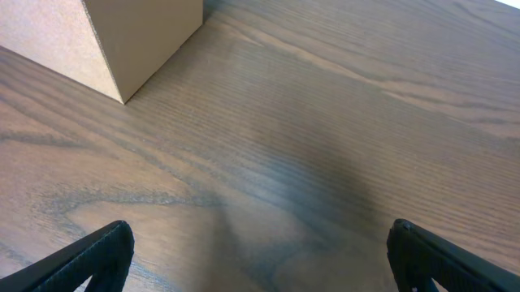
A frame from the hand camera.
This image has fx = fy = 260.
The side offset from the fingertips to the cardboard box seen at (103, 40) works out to 10.2 cm to the left.
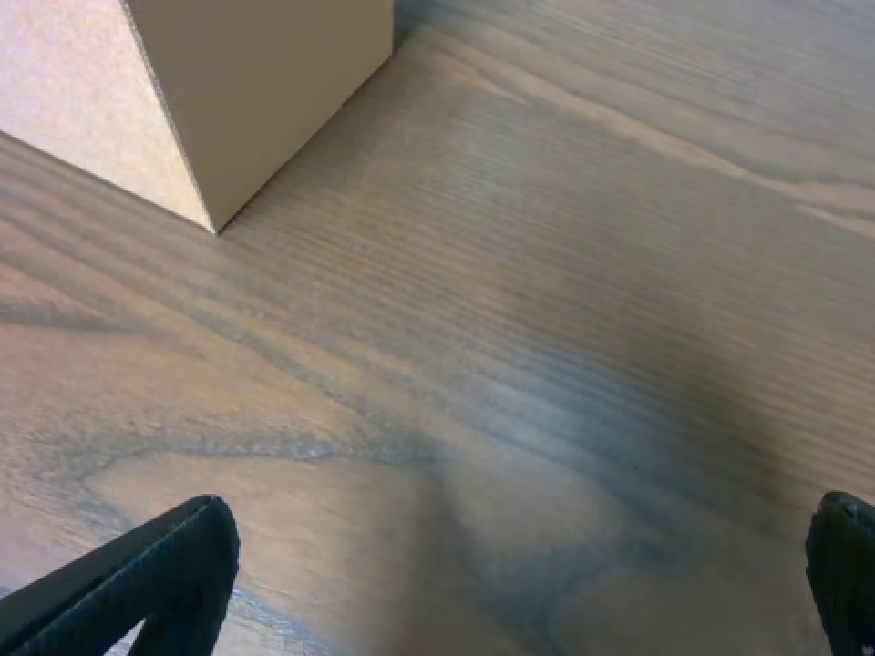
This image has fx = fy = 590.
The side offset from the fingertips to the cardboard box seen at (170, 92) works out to 10.2 cm to the left.
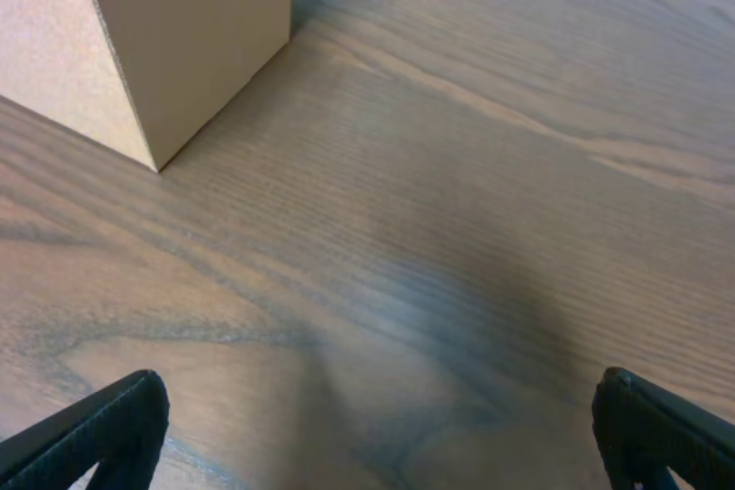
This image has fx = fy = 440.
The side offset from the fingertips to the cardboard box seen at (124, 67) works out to 10.0 cm to the left.
